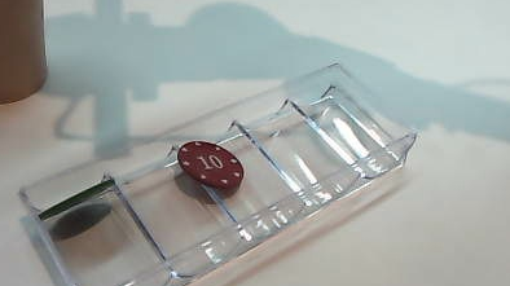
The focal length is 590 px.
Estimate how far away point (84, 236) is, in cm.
29.3
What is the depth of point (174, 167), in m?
0.331
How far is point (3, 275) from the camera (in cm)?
27.6
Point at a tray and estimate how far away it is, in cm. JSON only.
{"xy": [127, 233], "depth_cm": 29.7}
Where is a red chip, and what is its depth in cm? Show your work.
Position in the image: (210, 163)
Endpoints: (179, 149), (241, 180)
Span in the image = √((241 − 179)² + (180 − 149)²) = 69 px
Actual span ≈ 3.9 cm
Depth = focal length × actual span / span in the image = 590 × 3.9 / 69 = 33.3 cm
